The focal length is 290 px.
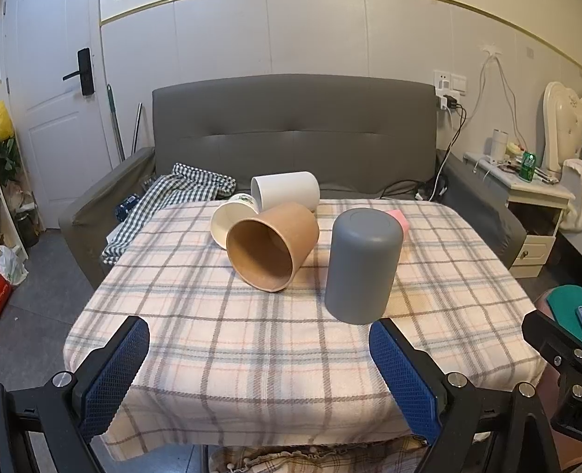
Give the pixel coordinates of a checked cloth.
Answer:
(176, 196)

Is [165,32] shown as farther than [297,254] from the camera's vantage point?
Yes

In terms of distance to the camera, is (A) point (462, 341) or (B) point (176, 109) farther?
(B) point (176, 109)

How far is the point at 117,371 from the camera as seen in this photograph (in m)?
0.073

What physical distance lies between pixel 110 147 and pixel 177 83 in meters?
0.496

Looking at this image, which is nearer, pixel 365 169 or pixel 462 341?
pixel 462 341

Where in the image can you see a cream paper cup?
[230, 220]

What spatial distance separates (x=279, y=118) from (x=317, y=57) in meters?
0.312

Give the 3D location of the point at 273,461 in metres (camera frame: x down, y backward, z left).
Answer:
(0.308, -0.304, 0.014)

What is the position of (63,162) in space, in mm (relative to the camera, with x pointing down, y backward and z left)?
(-438, -1216, 1288)

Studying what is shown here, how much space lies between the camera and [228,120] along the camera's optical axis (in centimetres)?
100.1

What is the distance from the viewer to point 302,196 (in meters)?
0.456

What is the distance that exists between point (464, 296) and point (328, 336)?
18.7cm

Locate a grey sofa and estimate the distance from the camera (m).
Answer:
[292, 141], 1.018 m

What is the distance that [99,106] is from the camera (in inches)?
41.85

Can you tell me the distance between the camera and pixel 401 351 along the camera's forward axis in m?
0.086

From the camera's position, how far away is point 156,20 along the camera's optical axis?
863 millimetres

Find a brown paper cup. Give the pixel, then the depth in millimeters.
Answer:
(271, 246), 366 millimeters

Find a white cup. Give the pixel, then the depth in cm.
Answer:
[286, 190], 44.4 cm

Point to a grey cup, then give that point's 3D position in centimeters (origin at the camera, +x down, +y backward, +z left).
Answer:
(363, 265), at (2.5, -24.3, -6.3)

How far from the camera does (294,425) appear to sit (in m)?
0.210

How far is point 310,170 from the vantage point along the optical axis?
105.2 centimetres

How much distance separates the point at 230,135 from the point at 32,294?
1230 millimetres
